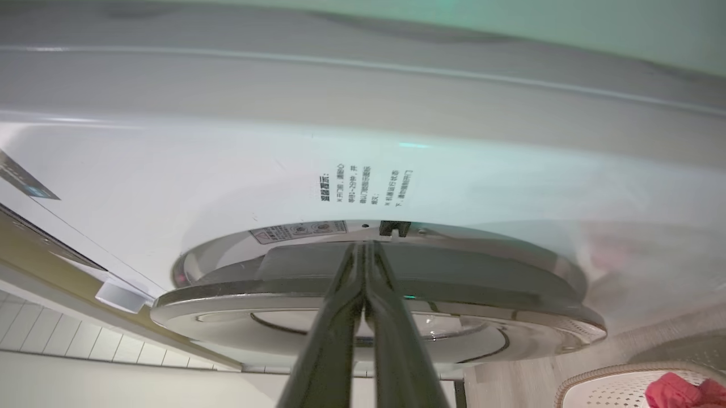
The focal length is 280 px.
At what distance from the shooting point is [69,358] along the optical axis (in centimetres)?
94.0

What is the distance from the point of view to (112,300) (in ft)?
1.02

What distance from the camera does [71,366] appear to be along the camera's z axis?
3.022 feet

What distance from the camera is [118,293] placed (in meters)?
0.32

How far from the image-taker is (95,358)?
3.177 feet
